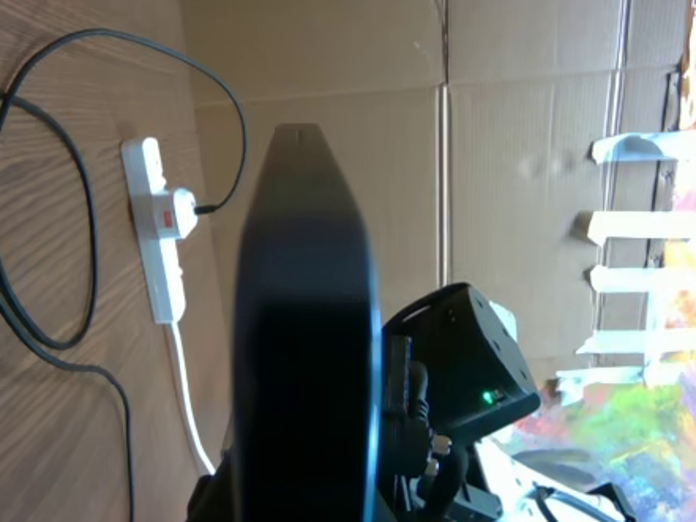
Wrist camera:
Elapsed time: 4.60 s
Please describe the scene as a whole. The view, which appears turned on its side, is dominated by a dark, tapered gripper part in the centre. A white power strip and a looping black cable lie on a wood-grained surface to the left, while cardboard panels stand behind. On the right are a black device with a green light, several pale strips of tape and a brightly multicoloured surface.
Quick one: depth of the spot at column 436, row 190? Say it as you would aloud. Ninety-seven centimetres
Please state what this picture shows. The picture shows a dark gripper part in front of a wood-grained surface with a white power strip and cables, beside cardboard panels and a black device.
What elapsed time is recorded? 4.60 s
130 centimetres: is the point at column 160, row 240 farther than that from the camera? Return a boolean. False
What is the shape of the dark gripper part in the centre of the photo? It is elongated and tapers to a narrow, blunt tip.
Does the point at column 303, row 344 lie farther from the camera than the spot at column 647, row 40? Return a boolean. False
